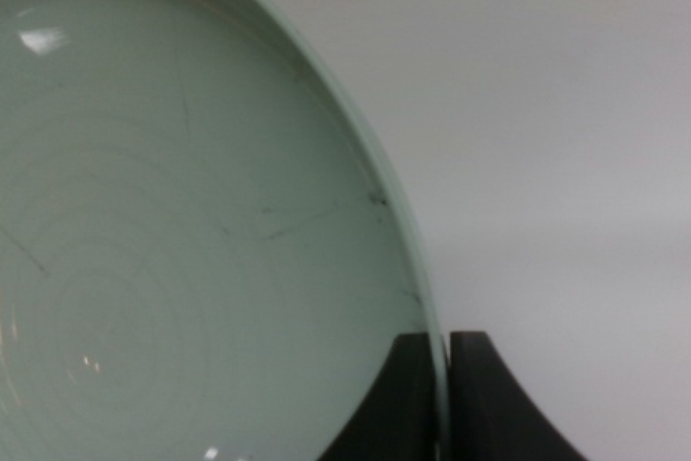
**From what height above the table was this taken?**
~13.2 inches.

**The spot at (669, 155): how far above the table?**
~0.0 inches.

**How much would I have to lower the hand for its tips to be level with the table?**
~8.3 inches.

